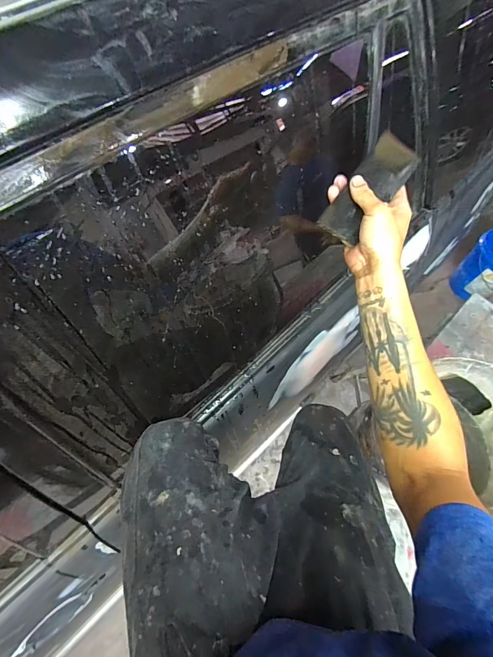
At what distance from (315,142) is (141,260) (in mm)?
297

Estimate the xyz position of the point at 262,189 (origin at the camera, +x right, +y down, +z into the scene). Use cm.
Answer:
(2.1, -18.6, 45.2)

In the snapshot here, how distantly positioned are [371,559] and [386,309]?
0.367 m

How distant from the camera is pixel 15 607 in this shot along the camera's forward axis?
1.712 feet

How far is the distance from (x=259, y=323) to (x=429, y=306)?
6.432ft

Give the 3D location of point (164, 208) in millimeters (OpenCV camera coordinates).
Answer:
(-92, -134, 373)

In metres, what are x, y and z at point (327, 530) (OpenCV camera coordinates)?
(0.120, 0.302, 0.506)

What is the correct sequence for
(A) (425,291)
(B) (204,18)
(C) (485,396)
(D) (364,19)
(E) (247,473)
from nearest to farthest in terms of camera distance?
(B) (204,18) < (D) (364,19) < (C) (485,396) < (E) (247,473) < (A) (425,291)

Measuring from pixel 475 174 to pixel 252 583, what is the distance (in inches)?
42.15

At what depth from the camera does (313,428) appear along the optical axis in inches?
24.16

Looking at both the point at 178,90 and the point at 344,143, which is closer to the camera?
the point at 178,90

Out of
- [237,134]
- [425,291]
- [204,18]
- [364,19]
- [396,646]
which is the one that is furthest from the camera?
[425,291]

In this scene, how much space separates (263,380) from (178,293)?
316 mm

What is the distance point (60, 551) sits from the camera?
53.9 centimetres

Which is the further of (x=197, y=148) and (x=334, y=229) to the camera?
(x=334, y=229)

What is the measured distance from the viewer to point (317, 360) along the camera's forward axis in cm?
82.3

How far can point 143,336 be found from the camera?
43.3 cm

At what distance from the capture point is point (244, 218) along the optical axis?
453 mm

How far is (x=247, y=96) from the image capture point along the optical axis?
1.246ft

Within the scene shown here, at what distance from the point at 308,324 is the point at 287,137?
38.0 cm

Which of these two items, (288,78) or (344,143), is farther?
(344,143)

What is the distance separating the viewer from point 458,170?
0.820 meters

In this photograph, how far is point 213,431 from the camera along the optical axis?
65.3 cm
